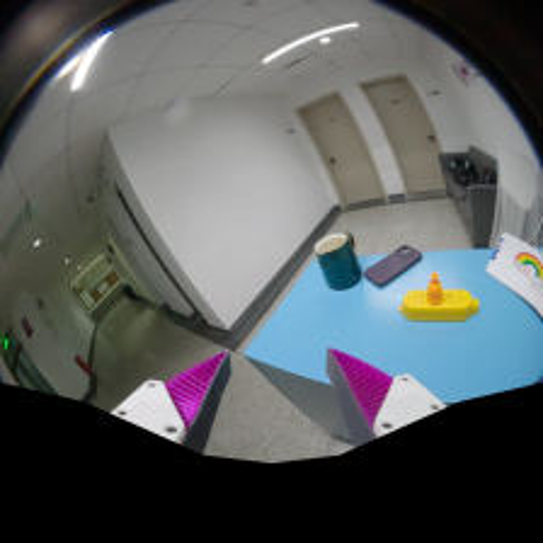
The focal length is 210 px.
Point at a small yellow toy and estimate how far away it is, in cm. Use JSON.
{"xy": [437, 296], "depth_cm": 28.8}
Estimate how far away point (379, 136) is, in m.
2.537
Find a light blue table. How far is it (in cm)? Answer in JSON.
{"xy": [364, 328], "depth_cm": 38.4}
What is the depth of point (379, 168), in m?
2.868
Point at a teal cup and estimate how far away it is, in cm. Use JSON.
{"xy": [338, 260], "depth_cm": 48.0}
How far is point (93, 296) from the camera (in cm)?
468.6
